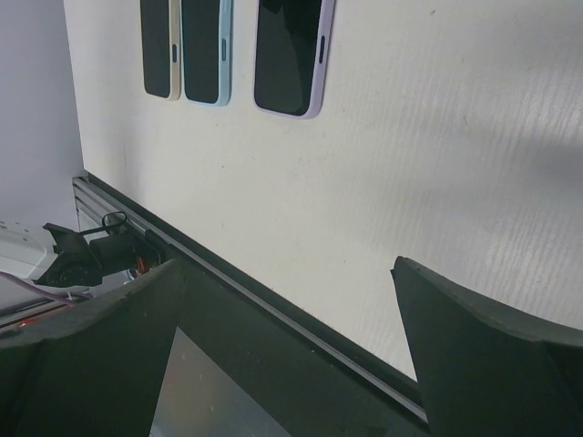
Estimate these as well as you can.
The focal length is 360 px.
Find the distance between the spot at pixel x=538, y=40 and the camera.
approx. 183 mm
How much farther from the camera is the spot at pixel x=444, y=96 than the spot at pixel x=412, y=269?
approx. 91 mm
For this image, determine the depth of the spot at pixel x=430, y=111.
approx. 228 mm
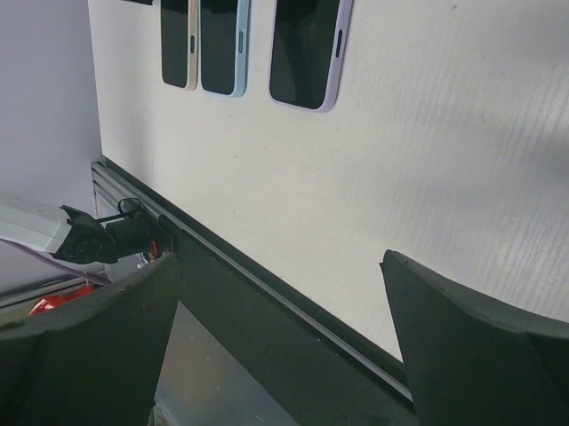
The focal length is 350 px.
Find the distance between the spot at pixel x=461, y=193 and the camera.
approx. 225 mm
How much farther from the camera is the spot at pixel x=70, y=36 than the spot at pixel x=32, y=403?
approx. 629 mm
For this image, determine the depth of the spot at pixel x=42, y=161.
approx. 741 mm
